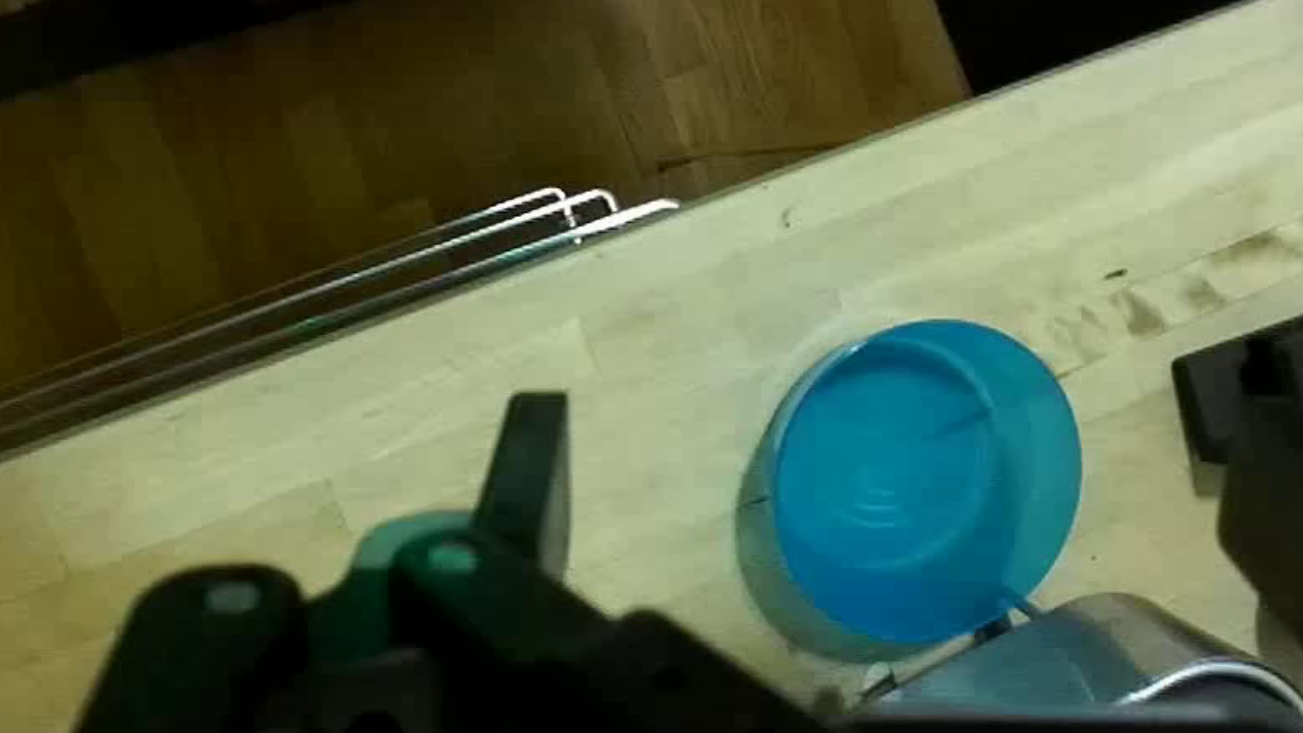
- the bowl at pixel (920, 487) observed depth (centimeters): 48.0
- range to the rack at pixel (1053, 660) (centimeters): 40.8
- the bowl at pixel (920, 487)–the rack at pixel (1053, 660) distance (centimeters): 9.1
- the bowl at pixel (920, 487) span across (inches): 4.5
